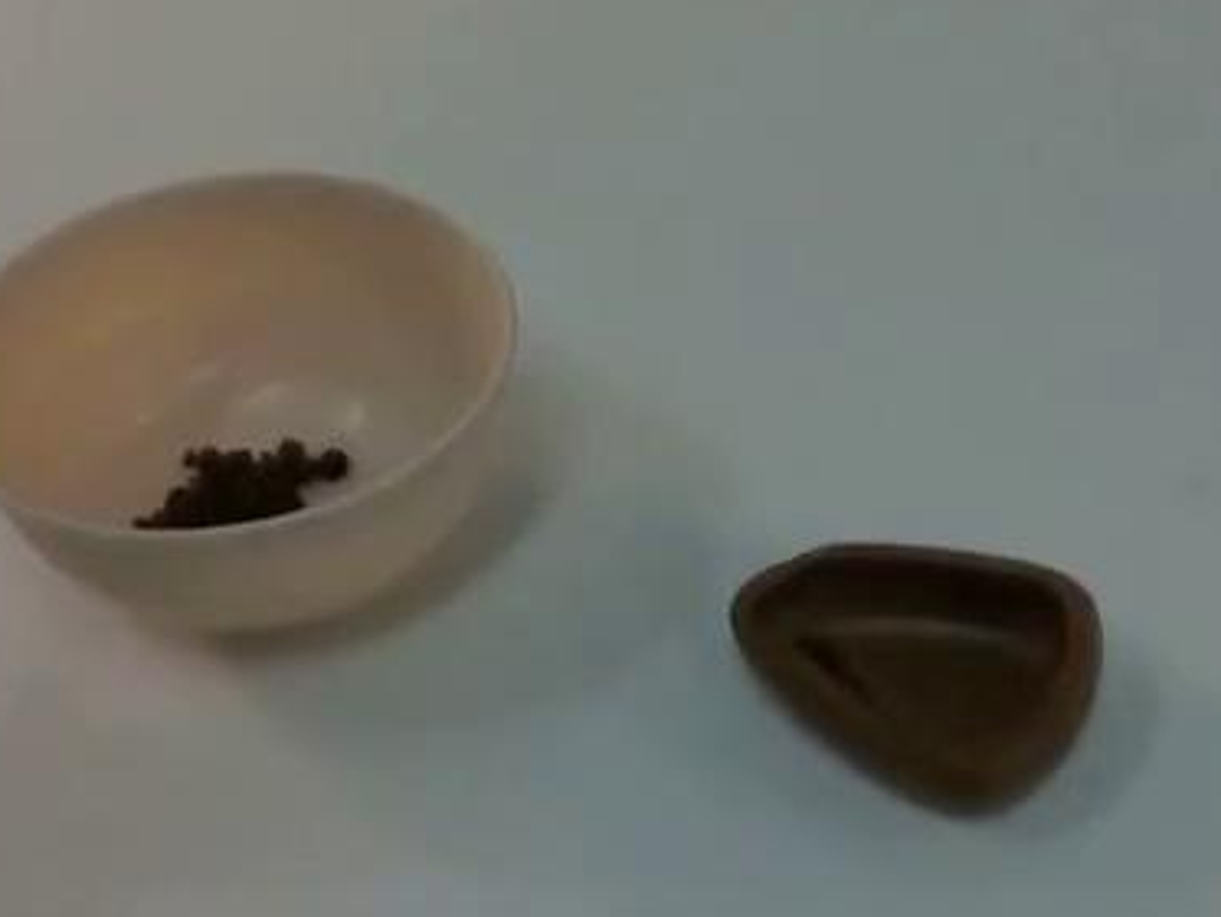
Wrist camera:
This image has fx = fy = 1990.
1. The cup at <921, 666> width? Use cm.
6.4 centimeters.
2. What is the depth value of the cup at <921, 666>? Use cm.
50.7 centimeters.
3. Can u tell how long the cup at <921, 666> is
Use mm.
91 millimeters.
